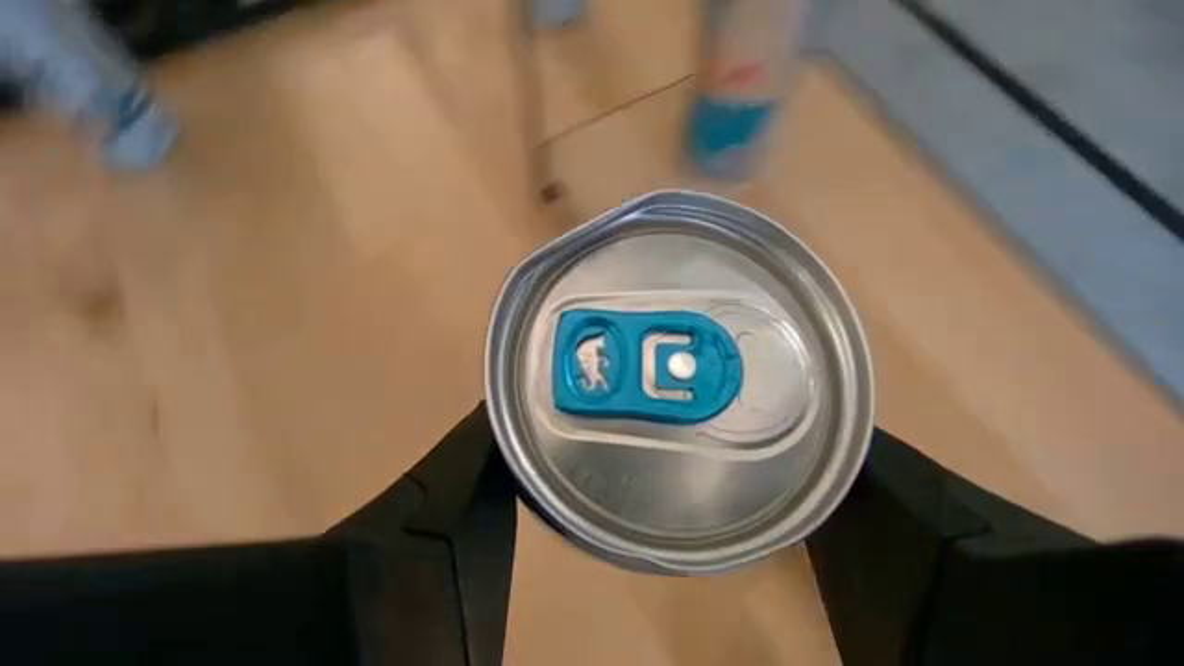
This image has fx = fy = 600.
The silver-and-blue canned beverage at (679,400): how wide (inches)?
2.1 inches
